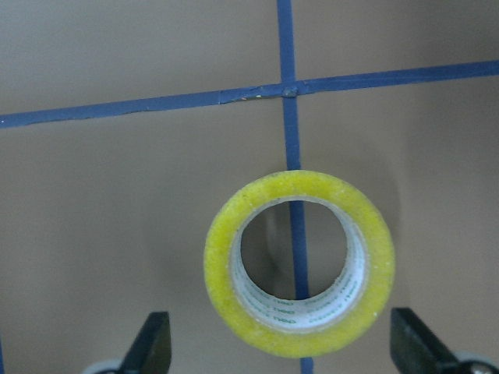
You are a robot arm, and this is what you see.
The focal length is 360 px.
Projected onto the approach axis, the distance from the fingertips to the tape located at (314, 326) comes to 5 centimetres.
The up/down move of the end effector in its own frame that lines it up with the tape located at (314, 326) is 3 centimetres down.
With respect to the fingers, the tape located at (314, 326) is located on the right.
